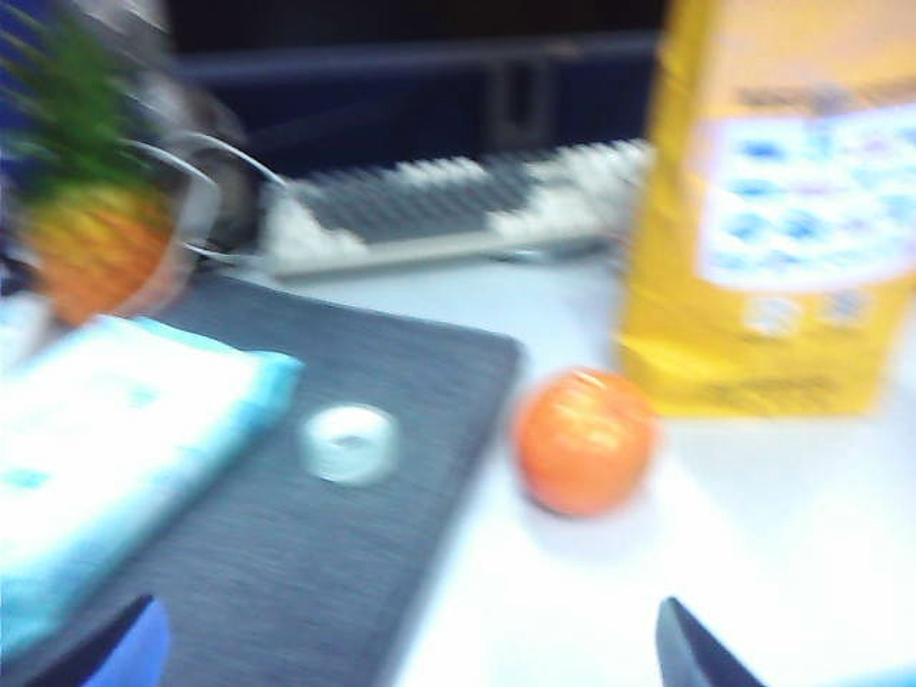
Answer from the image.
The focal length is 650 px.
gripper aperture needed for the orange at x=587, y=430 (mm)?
Best guess: 73 millimetres.
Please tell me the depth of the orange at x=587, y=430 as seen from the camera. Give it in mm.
Around 315 millimetres.
